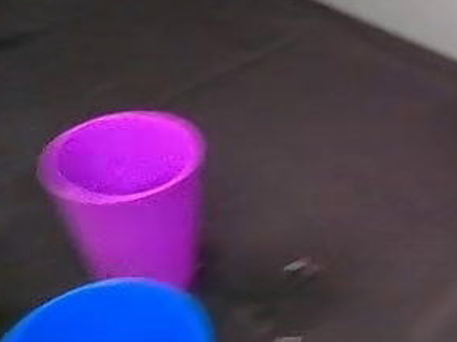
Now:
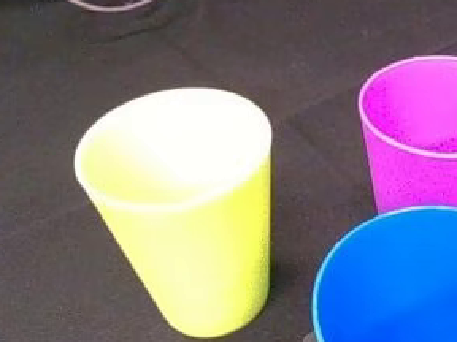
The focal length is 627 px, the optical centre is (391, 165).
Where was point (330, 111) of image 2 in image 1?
hidden
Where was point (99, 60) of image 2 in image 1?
out of view
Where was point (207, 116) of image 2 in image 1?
out of view
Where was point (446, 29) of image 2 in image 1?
[178, 77]
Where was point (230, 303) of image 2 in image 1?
out of view
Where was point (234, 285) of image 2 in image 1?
out of view
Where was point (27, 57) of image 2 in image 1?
out of view
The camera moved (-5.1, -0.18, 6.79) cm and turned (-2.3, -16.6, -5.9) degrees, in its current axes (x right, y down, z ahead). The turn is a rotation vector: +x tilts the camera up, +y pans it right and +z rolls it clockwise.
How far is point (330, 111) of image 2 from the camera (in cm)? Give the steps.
Same point in image 1: hidden, so can't triangulate
Depth ≈ 36.2 cm
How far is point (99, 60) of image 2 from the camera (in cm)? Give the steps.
Same point in image 1: out of view, so can't triangulate
Depth ≈ 39.6 cm
